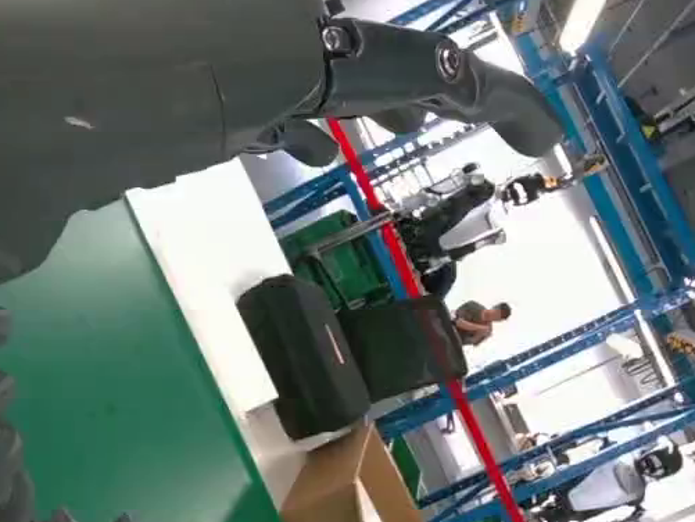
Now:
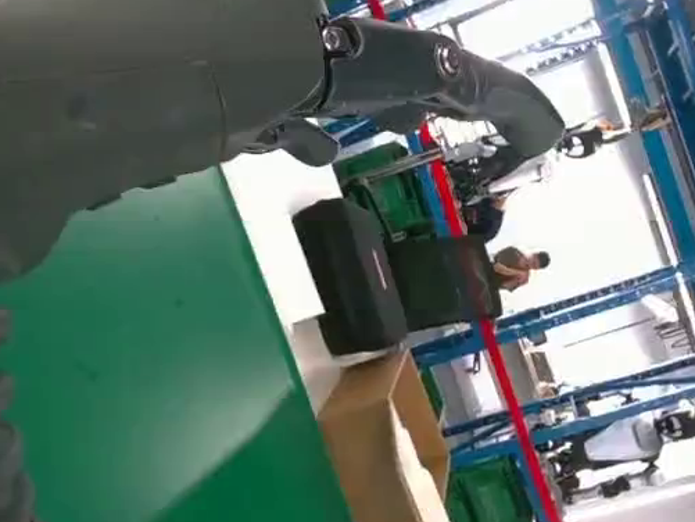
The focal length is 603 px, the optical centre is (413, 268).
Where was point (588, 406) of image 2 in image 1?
[567, 454]
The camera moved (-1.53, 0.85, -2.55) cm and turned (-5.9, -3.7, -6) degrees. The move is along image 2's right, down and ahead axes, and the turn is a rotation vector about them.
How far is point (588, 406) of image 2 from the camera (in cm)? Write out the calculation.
Same point in image 1: (567, 454)
Lens distortion: small
With the camera's turn undone = (567, 454) rotated by (5.9, 3.7, 6) degrees = (587, 407)
Parallax in x = 587 − 588 = -1 px, too small to triangulate
Depth ≈ 328.6 cm
